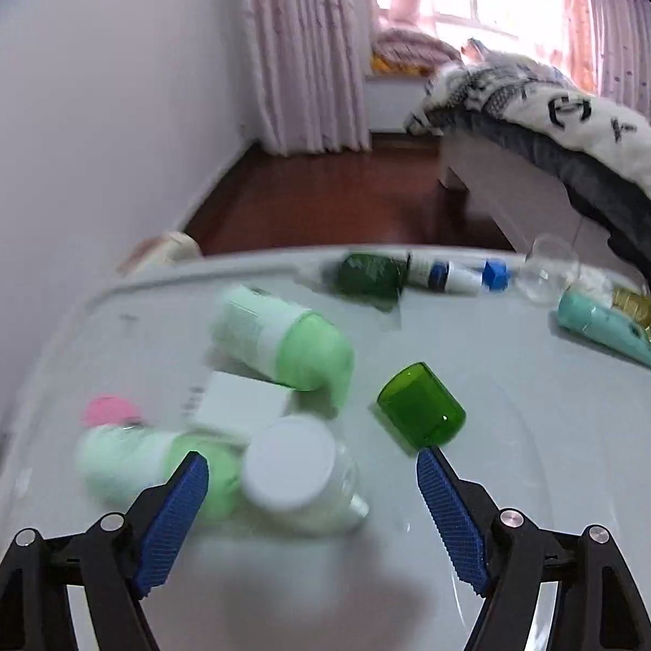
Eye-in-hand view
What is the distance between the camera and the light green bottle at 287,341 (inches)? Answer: about 7.2 in
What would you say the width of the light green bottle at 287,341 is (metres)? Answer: about 0.045 m
